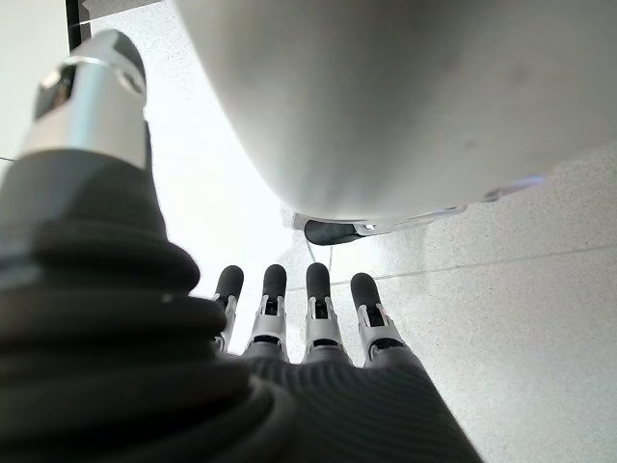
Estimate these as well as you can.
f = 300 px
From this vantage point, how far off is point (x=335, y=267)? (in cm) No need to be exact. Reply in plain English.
Looks like 60 centimeters.
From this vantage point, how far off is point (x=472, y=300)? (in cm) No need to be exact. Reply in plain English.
Looks like 58 centimeters.
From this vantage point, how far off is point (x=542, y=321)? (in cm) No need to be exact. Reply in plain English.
Looks like 57 centimeters.
